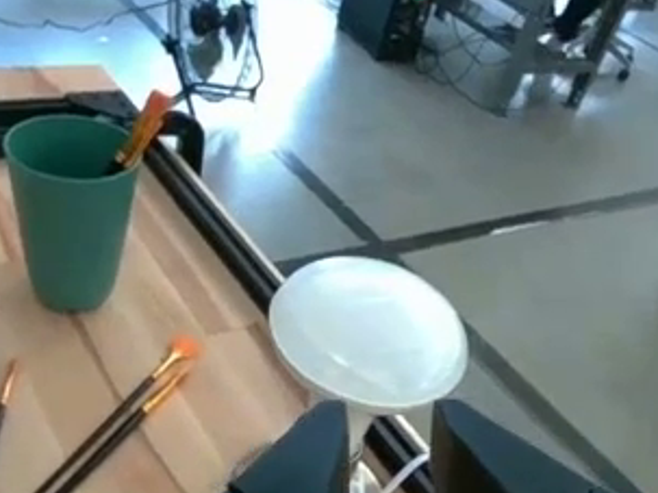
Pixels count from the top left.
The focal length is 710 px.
If this photo were rotated 180 degrees, would the green cup end up left of centre? No
If this photo were printed across a two-page spread, which page would the green cup be on, left or right? Left
